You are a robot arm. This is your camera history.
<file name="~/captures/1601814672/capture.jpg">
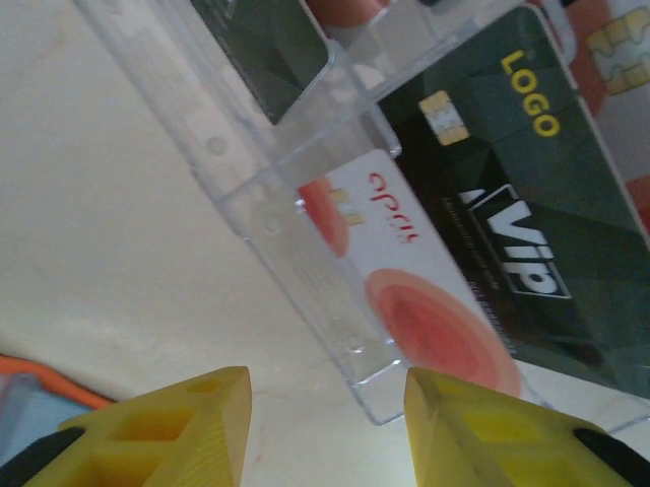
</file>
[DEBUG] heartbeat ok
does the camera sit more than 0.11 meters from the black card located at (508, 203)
No

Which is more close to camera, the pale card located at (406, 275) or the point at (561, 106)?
The point at (561, 106)

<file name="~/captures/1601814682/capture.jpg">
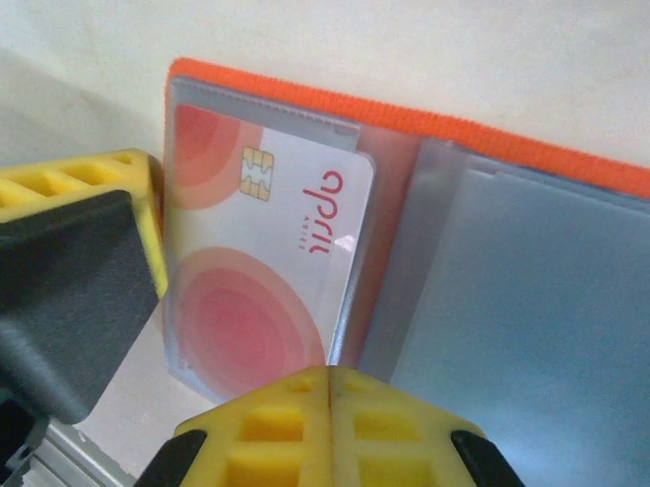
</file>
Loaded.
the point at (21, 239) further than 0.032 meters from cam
Yes

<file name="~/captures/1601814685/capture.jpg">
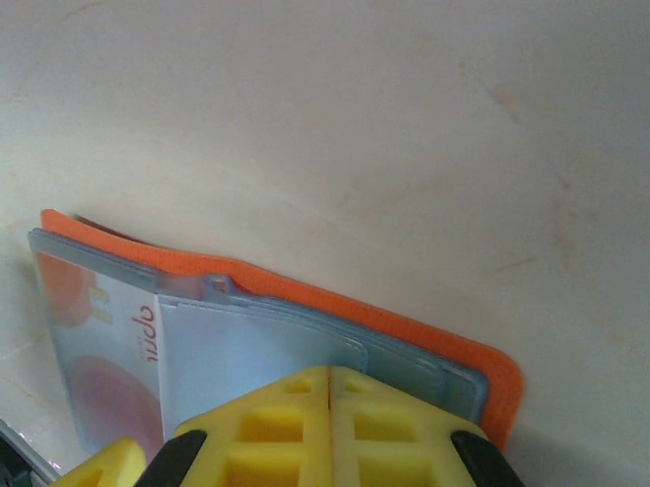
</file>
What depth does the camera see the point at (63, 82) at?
Approx. 0.117 meters

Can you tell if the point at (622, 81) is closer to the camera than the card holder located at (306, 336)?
Yes

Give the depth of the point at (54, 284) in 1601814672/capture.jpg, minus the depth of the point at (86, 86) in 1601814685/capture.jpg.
0.049 meters

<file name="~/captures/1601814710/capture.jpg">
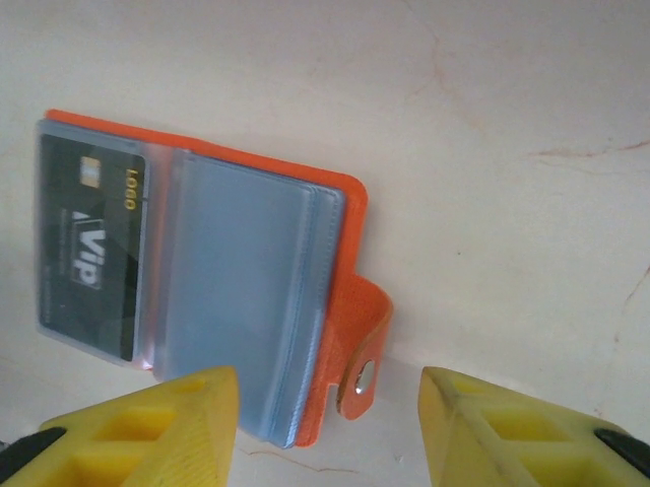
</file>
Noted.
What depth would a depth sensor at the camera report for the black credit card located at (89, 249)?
Approx. 0.162 meters

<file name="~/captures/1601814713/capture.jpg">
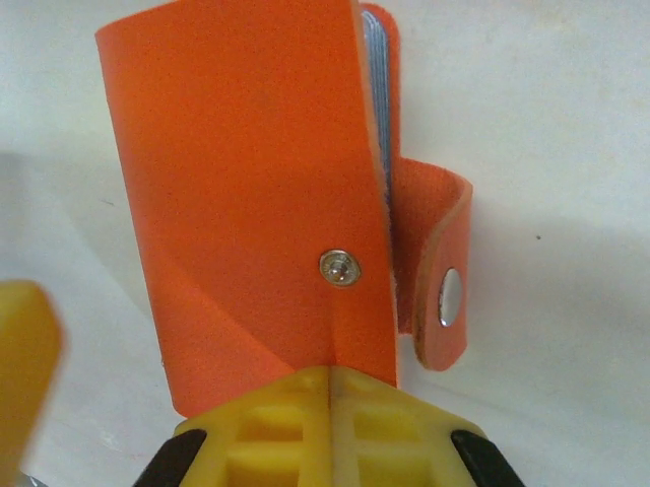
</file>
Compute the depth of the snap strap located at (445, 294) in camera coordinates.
Approx. 0.068 meters

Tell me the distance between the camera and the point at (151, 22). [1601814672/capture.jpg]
Approx. 0.140 meters

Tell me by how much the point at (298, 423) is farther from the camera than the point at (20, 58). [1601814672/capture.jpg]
Approx. 0.038 meters

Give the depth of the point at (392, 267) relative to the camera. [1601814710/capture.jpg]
Approx. 0.135 meters

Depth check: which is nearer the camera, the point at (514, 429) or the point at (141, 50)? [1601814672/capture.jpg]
The point at (514, 429)

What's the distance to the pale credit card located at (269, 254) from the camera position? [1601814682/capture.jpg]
Approx. 0.105 meters

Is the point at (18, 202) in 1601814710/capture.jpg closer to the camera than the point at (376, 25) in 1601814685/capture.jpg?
No

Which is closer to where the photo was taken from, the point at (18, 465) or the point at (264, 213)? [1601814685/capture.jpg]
The point at (264, 213)

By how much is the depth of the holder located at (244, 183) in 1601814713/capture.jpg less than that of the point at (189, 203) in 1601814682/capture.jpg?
0.031 meters

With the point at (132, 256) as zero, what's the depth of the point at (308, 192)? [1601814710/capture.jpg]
Approx. -0.026 meters

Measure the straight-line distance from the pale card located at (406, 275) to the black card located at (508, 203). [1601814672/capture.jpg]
Approx. 0.034 meters

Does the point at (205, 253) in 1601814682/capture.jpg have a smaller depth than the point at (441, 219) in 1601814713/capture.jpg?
No

